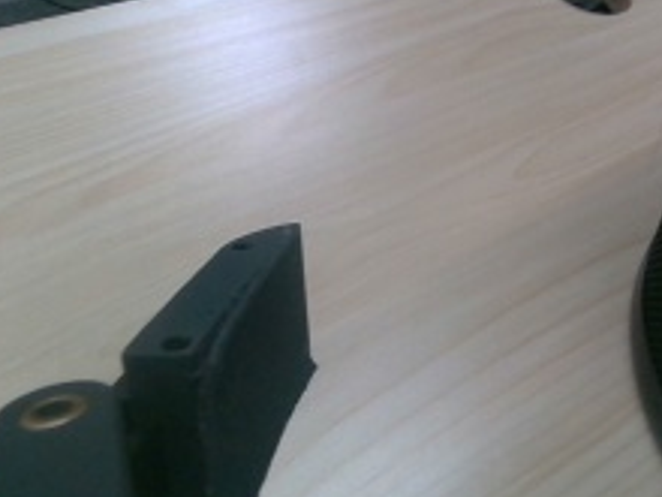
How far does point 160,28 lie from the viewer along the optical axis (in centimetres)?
31.8

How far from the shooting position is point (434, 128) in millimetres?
282

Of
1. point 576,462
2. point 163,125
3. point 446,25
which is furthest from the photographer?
point 446,25

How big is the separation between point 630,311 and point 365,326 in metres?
0.098

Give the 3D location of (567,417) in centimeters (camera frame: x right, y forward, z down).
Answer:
(7.7, 20.4, 5.5)

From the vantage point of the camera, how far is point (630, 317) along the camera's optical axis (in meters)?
0.226

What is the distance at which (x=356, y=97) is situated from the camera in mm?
293

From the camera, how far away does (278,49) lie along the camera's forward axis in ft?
1.024

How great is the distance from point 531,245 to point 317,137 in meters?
0.100

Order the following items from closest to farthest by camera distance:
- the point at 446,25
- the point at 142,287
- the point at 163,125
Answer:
1. the point at 142,287
2. the point at 163,125
3. the point at 446,25

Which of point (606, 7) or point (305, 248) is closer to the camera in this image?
point (305, 248)

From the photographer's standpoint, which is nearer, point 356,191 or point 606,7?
point 356,191

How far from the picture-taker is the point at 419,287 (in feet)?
0.768

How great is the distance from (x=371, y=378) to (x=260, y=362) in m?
0.133

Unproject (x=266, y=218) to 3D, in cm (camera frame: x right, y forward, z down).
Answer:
(-2.3, 25.2, -1.1)

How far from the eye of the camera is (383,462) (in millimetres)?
198

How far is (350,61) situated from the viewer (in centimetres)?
30.8

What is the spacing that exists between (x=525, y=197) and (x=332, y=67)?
11.0 cm

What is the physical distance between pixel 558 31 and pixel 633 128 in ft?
0.249

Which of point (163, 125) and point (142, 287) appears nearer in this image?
point (142, 287)

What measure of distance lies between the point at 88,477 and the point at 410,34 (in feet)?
0.968

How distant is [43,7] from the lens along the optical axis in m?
1.400

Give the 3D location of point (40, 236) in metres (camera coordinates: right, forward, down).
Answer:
(-0.098, 0.247, -0.005)
